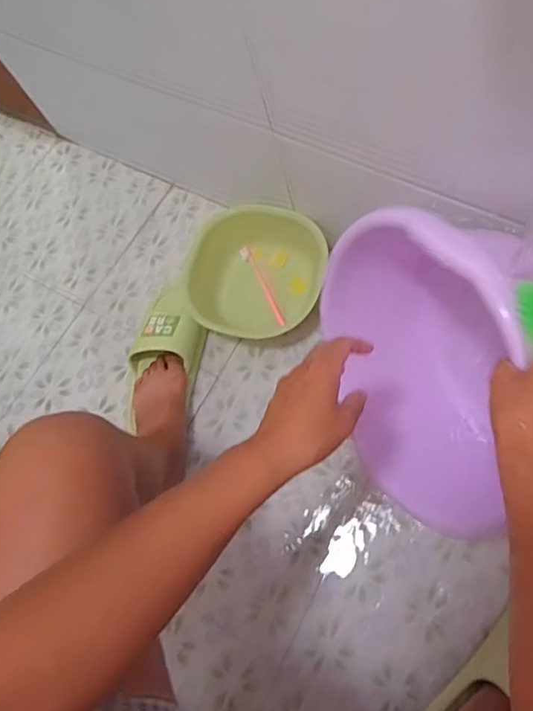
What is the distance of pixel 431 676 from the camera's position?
0.786 meters

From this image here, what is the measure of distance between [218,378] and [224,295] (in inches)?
5.65

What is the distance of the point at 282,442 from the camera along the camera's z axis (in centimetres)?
40.1

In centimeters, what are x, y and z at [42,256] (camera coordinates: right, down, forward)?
(-43.4, -20.6, 113.1)

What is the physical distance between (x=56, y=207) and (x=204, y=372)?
1.636ft

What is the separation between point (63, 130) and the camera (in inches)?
45.74

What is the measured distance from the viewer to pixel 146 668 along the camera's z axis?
515 mm

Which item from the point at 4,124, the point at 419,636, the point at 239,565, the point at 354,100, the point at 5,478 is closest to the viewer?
the point at 5,478

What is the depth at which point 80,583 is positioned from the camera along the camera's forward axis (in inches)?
14.19

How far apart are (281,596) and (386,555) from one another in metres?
0.164

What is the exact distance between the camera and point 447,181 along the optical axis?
2.060 feet

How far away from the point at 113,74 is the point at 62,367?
24.43 inches

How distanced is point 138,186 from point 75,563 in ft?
2.960

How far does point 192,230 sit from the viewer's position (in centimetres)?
107.6

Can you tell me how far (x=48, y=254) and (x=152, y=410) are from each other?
1.446 ft

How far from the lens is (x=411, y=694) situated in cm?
78.3

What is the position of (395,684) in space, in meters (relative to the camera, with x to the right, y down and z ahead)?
(0.182, 0.439, 0.787)

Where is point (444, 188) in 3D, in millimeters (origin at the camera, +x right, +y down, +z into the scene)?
(226, -212, 641)

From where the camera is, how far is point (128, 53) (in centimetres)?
111.6

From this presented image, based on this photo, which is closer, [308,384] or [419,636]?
[308,384]

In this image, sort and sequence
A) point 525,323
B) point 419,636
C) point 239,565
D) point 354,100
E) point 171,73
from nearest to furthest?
1. point 525,323
2. point 354,100
3. point 419,636
4. point 239,565
5. point 171,73

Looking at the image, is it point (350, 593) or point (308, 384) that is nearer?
point (308, 384)

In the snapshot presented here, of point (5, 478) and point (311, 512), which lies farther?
point (311, 512)
